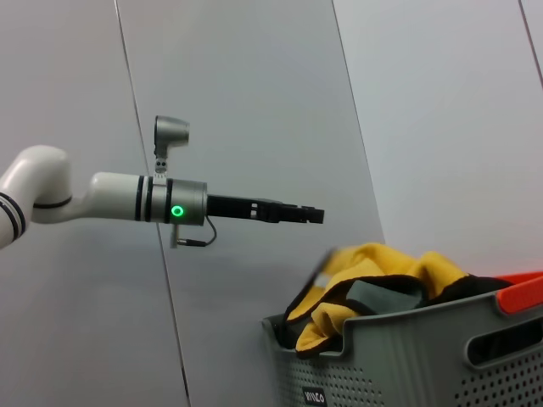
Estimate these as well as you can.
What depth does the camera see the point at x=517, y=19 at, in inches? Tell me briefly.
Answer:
23.3 inches, roughly.
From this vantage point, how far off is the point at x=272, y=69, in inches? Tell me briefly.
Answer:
Depth: 35.2 inches.
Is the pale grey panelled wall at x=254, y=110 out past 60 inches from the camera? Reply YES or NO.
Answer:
NO
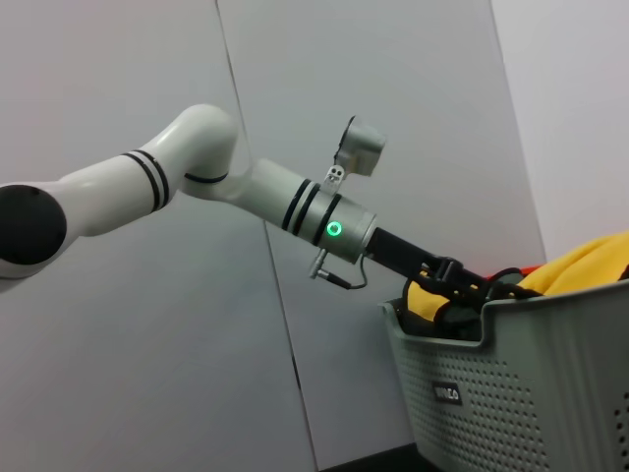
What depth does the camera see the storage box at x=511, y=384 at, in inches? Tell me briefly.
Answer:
19.3 inches, roughly.
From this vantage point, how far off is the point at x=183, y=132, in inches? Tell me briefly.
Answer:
Depth: 21.0 inches.
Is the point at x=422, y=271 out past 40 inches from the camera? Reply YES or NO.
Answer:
NO
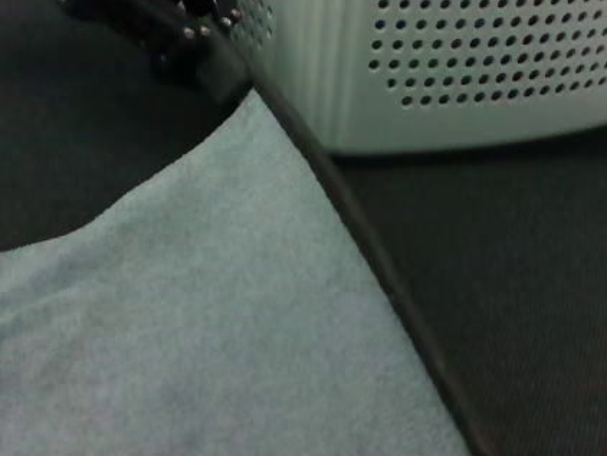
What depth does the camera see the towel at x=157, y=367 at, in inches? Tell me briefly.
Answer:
12.6 inches, roughly.
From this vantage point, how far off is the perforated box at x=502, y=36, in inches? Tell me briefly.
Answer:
Depth: 16.9 inches.
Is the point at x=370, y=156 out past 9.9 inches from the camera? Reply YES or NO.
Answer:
YES
